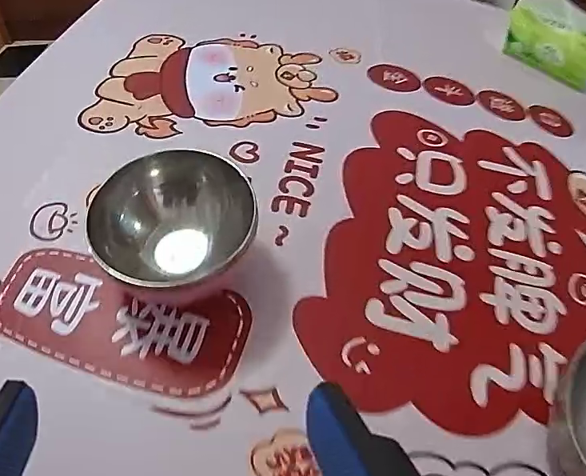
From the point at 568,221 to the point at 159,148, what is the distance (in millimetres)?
416

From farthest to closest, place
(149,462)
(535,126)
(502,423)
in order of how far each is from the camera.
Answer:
(535,126) > (502,423) > (149,462)

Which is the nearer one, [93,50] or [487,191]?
[487,191]

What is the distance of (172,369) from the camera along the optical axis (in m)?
0.326

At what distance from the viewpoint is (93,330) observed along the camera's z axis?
339mm

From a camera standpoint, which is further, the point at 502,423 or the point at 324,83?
the point at 324,83

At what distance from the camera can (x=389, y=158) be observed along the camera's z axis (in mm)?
466

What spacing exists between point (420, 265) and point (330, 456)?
1.009ft

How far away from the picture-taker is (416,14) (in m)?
0.670

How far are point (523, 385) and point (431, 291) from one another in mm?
105

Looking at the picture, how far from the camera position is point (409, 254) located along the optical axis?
15.69 inches

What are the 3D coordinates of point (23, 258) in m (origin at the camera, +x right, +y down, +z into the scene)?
(-0.230, 0.016, 0.374)

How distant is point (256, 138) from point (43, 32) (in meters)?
2.079

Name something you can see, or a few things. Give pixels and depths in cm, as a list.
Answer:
- pink bowl [172,222]: 35.9 cm

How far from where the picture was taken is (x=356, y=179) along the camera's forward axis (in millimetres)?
446

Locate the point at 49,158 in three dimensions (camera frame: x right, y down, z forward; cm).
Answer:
(-24.6, -8.5, 45.1)

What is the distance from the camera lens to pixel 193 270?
35.0 cm

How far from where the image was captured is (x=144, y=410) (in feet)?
1.000
